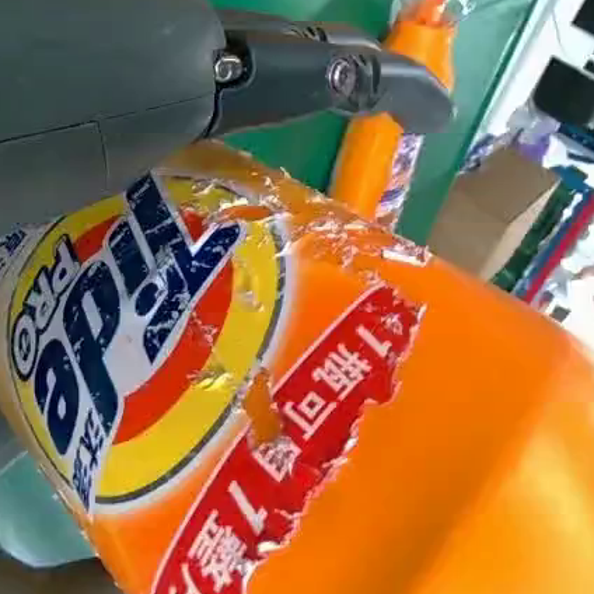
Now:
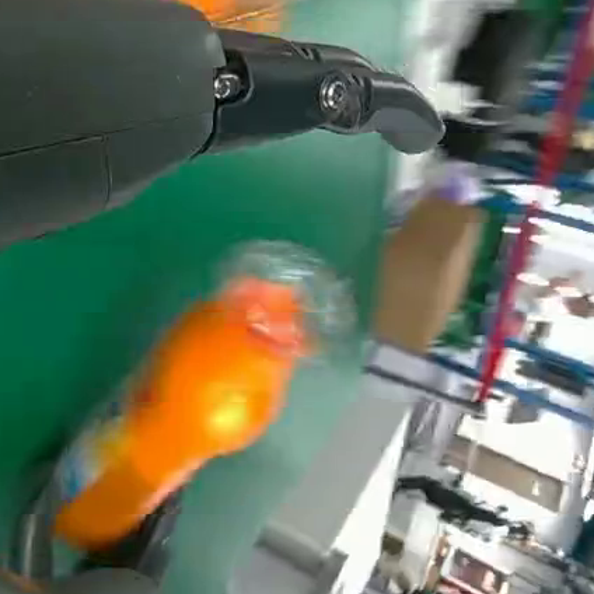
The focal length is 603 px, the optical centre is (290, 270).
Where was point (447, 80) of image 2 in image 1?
[575, 25]
